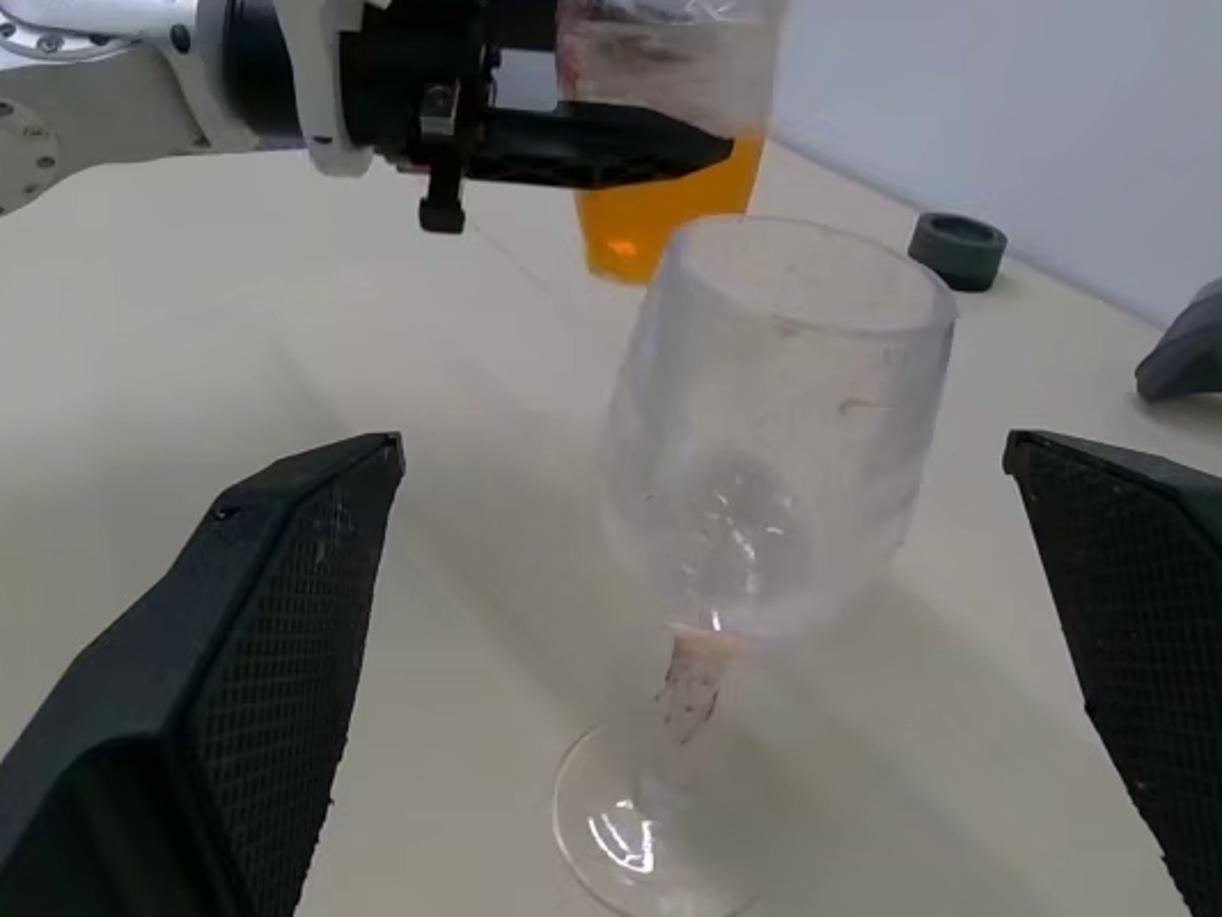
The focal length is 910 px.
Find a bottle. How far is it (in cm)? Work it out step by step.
Pixel: (675, 1)
Endpoints: (558, 52), (776, 52)
Apparent span = 776 − 558 = 218 px
True span ≈ 6.1 cm
Depth = focal length × true span ÷ apparent span = 910 × 6.1 ÷ 218 = 25.5 cm
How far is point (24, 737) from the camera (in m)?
0.057
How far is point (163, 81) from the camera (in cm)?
25.5
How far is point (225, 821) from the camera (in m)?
0.061
